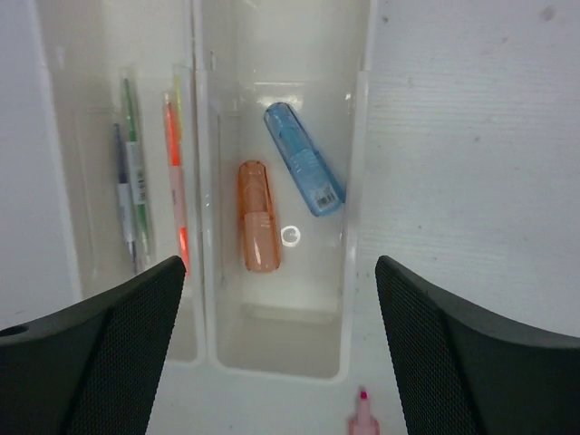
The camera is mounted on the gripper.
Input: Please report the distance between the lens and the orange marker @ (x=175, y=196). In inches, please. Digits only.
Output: 11.2
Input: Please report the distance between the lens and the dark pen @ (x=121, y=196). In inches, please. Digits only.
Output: 11.2
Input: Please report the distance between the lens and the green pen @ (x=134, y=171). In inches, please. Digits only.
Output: 11.1
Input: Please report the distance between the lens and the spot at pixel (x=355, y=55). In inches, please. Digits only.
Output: 9.7
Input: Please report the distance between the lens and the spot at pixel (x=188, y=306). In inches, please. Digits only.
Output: 12.1
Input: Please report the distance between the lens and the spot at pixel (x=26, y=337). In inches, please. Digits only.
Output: 2.7
